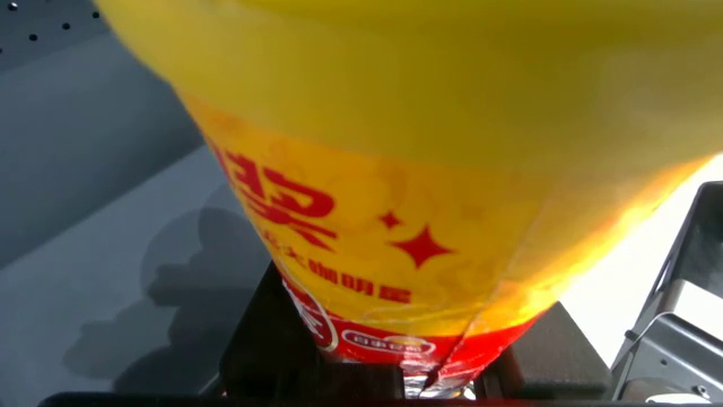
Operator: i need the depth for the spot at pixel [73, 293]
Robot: That's 18.9 centimeters.
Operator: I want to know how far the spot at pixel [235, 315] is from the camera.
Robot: Somewhere near 20.2 centimeters.
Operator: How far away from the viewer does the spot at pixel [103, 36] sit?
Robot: Its depth is about 28.9 centimeters.
